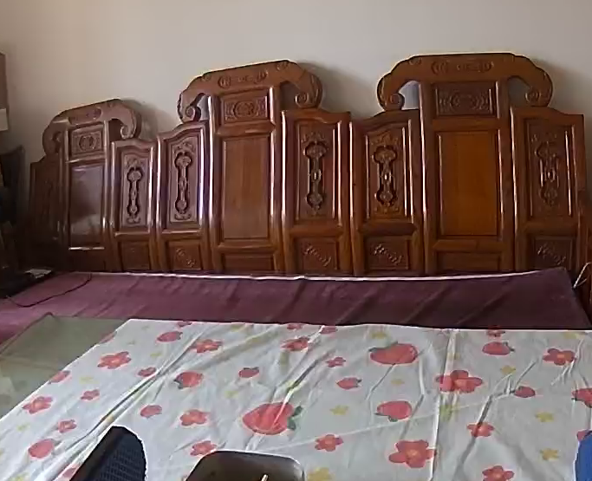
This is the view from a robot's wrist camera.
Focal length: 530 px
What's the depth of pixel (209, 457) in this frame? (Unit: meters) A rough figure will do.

Around 0.56 m.

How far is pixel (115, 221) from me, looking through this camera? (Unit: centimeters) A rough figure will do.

194 cm, roughly.

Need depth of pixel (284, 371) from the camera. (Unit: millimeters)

843 mm from the camera.

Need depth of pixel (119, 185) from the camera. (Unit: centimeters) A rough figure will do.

About 193 cm from the camera.

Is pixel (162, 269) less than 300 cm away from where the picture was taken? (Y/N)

Y.

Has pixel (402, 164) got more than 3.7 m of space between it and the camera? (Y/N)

N.

